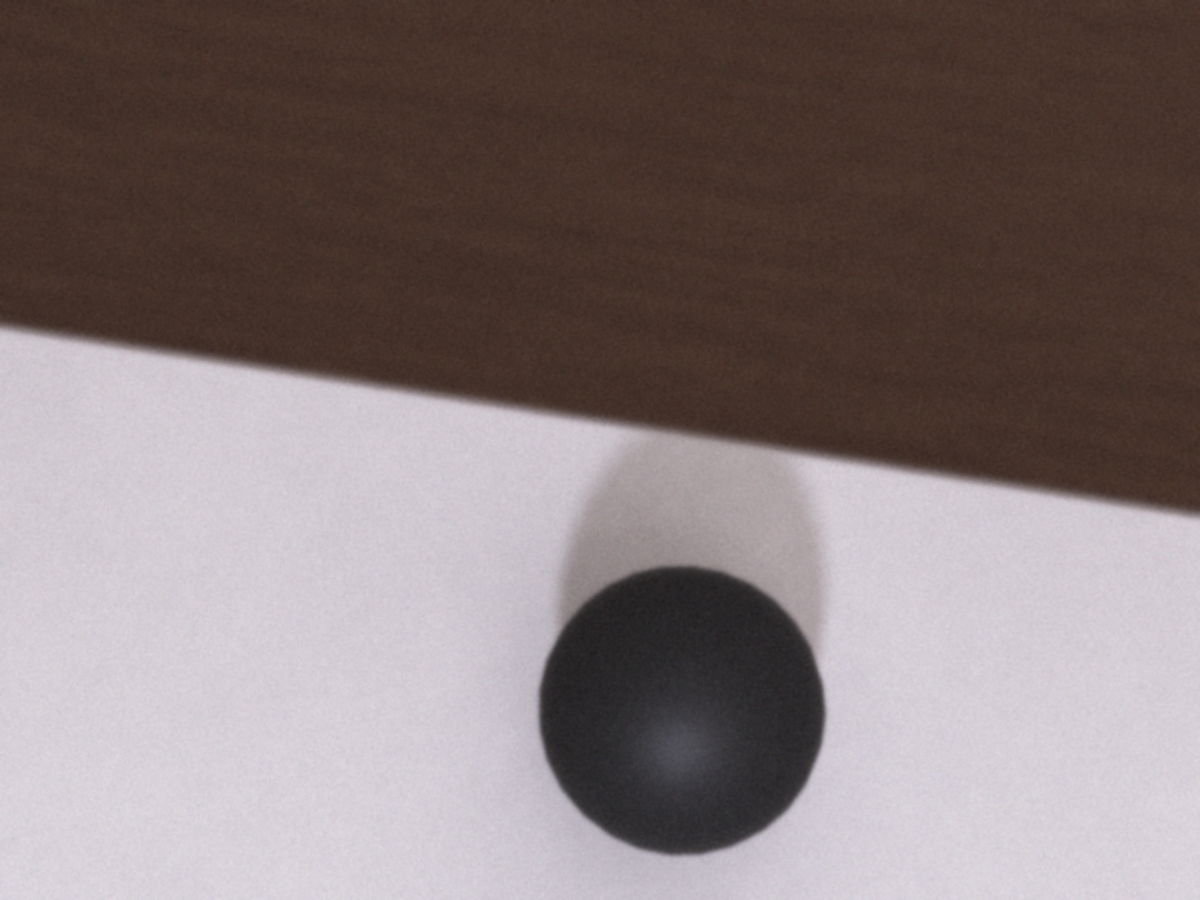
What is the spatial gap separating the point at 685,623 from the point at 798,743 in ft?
0.072

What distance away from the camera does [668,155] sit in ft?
3.897

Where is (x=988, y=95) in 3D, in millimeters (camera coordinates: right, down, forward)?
(269, -246, 1217)

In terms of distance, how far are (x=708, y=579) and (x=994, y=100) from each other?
1045 mm

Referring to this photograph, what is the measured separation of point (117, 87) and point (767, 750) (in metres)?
1.084

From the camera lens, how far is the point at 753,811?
0.754ft

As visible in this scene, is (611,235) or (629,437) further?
(611,235)

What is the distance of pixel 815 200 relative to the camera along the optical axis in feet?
3.842

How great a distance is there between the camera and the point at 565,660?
23.4cm

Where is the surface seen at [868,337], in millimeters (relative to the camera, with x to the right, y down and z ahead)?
(171, -72, 1118)

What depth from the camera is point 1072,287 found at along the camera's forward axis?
1.139 meters

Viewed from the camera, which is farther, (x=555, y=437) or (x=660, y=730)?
(x=555, y=437)

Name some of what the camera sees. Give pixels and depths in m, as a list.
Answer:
- ball [681, 710]: 0.224 m

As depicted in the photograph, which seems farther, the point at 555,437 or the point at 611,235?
the point at 611,235

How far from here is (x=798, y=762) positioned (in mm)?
232

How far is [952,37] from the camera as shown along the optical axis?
124.3cm

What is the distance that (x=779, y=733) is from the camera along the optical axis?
0.747 ft
